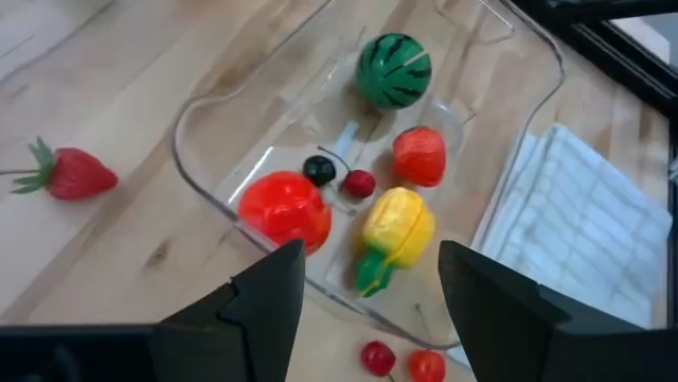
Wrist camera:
What depth does the camera see the yellow fruit at (395,225) at? Tell me briefly. It's 23.5 cm away.
Which of the red fruit at (420,156) or the pink-red ball at (283,208) is the shorter distance from the camera? Tell me briefly. The pink-red ball sits closer.
the strawberry at (69,174) or the surface at (361,127) nearer to camera
Tell me briefly. Pretty sure it's the strawberry at (69,174).
Report the depth value at the striped dark green ball at (394,70). Tell me briefly. Depth: 27.5 cm.
Depth of the surface at (244,248) from the viewer? Tell me briefly. It's 23.9 cm away.
Let me know the depth of the surface at (399,23). Tell me briefly. Around 36.6 cm.
